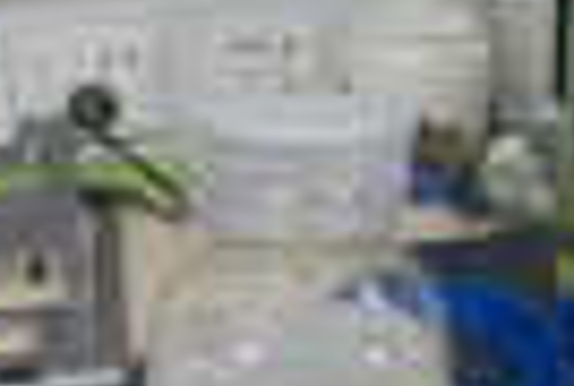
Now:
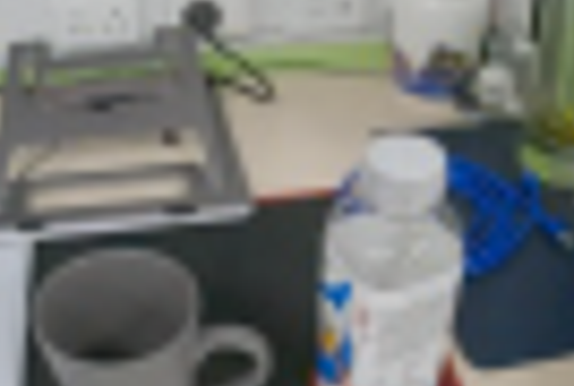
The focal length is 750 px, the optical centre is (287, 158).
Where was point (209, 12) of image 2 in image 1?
[103, 102]
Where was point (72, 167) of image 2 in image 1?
out of view
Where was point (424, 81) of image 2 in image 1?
[407, 179]
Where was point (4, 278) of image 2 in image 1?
out of view
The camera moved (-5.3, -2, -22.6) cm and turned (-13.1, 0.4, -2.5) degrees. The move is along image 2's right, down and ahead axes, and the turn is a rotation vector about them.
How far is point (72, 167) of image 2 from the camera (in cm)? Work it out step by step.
Match in image 1: out of view, so can't triangulate
Estimated depth ≈ 63.4 cm
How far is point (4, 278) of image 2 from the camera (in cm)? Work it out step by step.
Match in image 1: out of view, so can't triangulate
Estimated depth ≈ 50.9 cm
